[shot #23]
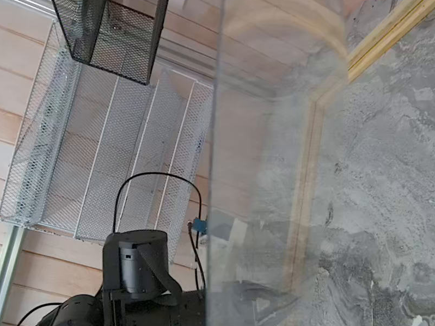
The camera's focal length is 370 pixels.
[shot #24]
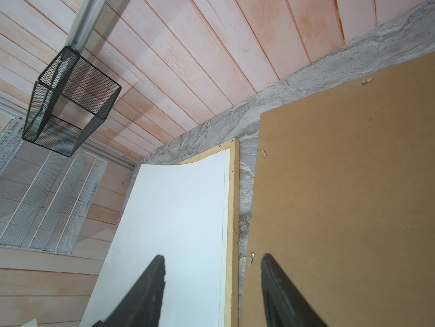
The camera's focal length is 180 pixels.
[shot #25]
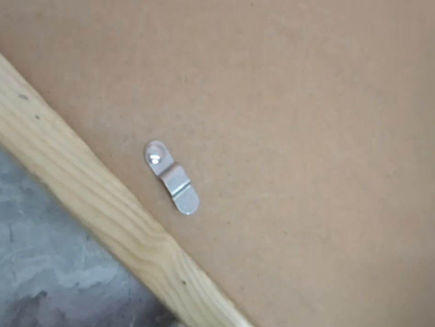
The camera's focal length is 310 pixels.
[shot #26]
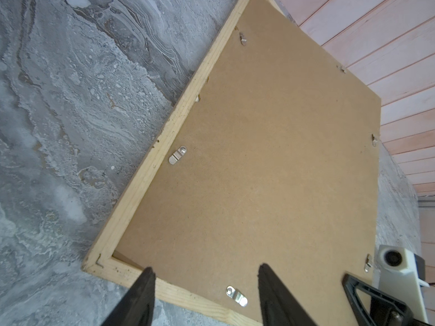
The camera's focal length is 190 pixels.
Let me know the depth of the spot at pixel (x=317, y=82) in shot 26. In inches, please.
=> 13.1 in
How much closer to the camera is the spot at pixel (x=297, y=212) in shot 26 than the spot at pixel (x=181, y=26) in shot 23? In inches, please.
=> 19.8 in
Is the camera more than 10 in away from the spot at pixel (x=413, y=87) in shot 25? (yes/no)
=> no
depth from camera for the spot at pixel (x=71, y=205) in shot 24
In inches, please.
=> 25.3 in
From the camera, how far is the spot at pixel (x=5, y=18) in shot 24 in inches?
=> 15.6 in
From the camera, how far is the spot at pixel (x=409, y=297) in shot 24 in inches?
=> 8.0 in
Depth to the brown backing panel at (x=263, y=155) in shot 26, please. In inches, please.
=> 9.5 in
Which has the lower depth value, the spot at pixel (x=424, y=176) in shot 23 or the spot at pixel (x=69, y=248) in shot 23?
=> the spot at pixel (x=424, y=176) in shot 23
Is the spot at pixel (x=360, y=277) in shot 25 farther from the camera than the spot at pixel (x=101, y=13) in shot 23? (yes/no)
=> no
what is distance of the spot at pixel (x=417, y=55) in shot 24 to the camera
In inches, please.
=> 11.3 in
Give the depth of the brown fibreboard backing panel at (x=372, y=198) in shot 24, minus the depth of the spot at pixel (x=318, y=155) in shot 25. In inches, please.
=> 4.7 in
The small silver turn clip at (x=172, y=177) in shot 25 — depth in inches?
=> 3.9 in
